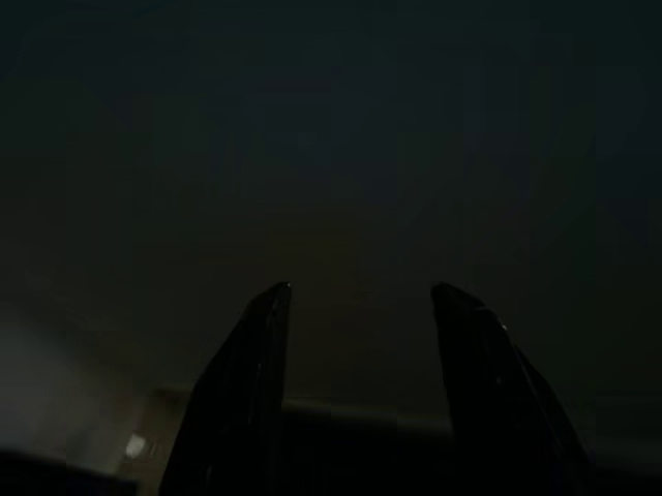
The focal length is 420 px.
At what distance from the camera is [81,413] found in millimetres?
799

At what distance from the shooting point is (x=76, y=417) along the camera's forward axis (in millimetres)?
795

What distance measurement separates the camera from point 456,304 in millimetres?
97

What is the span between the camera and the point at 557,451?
0.063m

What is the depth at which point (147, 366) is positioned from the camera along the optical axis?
76.1 cm

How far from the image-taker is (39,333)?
0.766 meters
